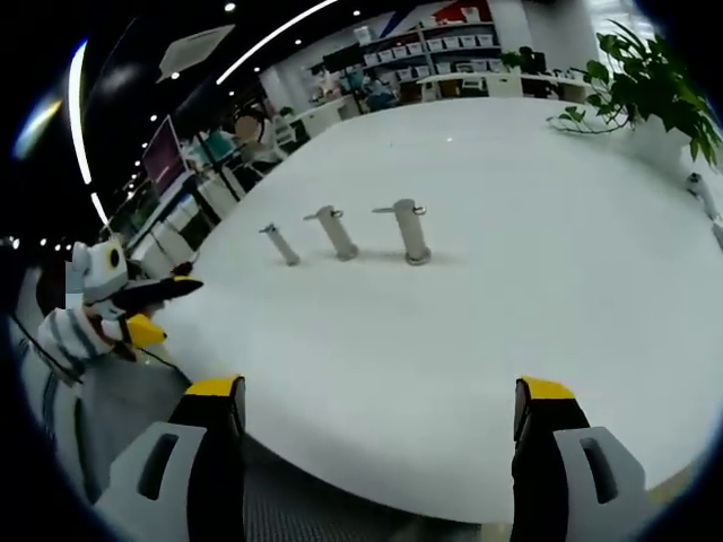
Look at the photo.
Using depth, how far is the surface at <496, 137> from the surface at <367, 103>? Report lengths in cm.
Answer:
403.4 cm
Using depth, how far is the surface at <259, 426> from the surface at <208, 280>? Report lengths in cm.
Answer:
32.3 cm
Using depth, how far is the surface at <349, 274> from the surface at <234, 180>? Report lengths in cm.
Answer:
220.0 cm
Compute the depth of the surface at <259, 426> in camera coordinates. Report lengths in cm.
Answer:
16.8 cm
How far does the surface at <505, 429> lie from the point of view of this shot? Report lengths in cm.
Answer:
11.5 cm
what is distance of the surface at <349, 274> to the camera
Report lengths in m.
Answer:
0.257 m
